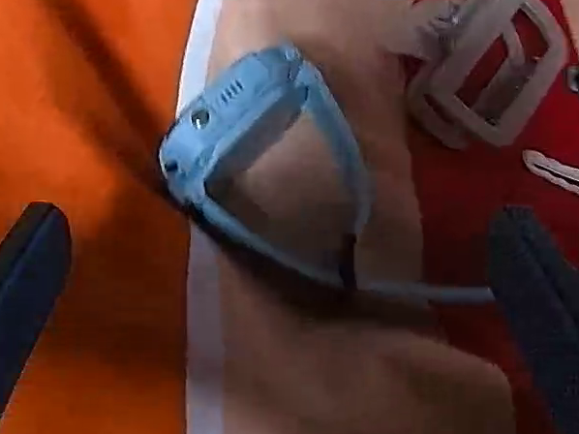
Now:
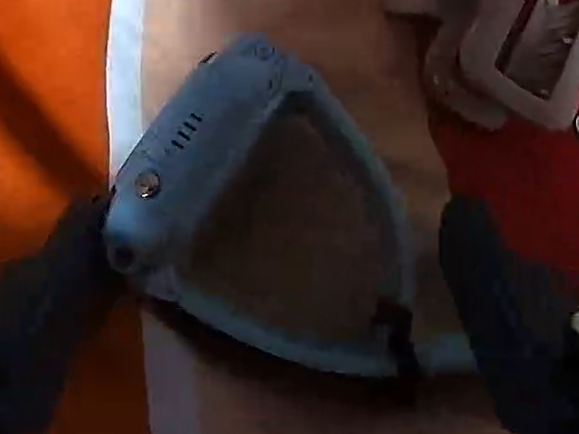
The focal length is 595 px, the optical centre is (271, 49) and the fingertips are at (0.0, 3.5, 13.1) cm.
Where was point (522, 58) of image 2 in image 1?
[487, 98]
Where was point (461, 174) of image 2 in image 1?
[424, 172]
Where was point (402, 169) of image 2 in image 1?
[374, 155]
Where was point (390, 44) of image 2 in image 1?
[385, 72]
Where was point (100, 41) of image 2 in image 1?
[182, 40]
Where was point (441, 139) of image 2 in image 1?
[412, 144]
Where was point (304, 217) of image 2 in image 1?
[297, 170]
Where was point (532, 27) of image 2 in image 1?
[498, 78]
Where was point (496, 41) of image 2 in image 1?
[458, 77]
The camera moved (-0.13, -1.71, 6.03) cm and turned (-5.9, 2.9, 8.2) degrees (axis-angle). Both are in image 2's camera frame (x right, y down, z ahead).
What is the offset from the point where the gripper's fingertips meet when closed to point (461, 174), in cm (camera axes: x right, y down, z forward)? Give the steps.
In image 1: (424, 172)
Lens distortion: significant, but it mostly cancels in the depth
With the camera's turn undone = (424, 172) rotated by (5.9, -2.9, -8.2) degrees = (402, 88)
Parallax in y = 88 - 174 = -86 px
Pixels from centre = 88 - 49 = 39 px
Depth = (focal length * move down - pixels from centre * move ahead) / parallax = (595 * (-1.71) - 39 * 6.03) / (-86) = (-1017.45 - 235.17) / (-86) = -1252.62 / (-86) = 14.6 cm
Right of the camera: about 4.9 cm
Down from the camera: about 3.3 cm
From the fingertips = (right, down, depth) - fingertips = (4.9, 3.3, 14.6) - (0.0, 3.5, 13.1) = (4.9, -0.2, 1.5) cm
Is that point where the fingertips would close? no
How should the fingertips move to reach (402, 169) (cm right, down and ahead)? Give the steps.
In image 1: (374, 155)
Lens distortion: small
With the camera's turn undone = (374, 155) rotated by (5.9, -2.9, -8.2) degrees = (352, 79)
Parallax in y = 79 - 169 = -90 px
Pixels from centre = 79 - 49 = 30 px
Depth = (focal length * move down - pixels from centre * move ahead) / parallax = (595 * (-1.71) - 30 * 6.03) / (-90) = (-1017.45 - 180.9) / (-90) = -1198.35 / (-90) = 13.3 cm
Right of the camera = (x - centre x) * depth / focal length = (402 - 271) * 13.3 / 595 = 2.9 cm
Down from the camera = (y - centre y) * depth / focal length = (169 - 49) * 13.3 / 595 = 2.7 cm
From the fingertips = (right, down, depth) - fingertips = (2.9, 2.7, 13.3) - (0.0, 3.5, 13.1) = (2.9, -0.8, 0.2) cm
Is that point where the fingertips would close? maybe
